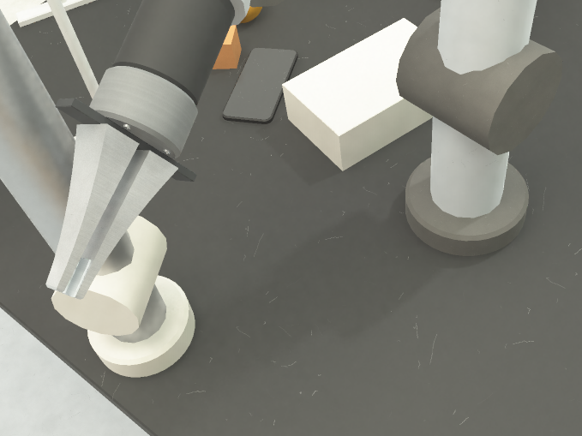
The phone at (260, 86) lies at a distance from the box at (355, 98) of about 0.172 m.
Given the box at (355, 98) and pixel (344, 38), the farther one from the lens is pixel (344, 38).
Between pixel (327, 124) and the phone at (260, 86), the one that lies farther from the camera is the phone at (260, 86).
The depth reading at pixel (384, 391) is 0.674 m.
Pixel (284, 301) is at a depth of 0.751 m.
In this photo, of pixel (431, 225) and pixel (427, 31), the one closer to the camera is pixel (427, 31).
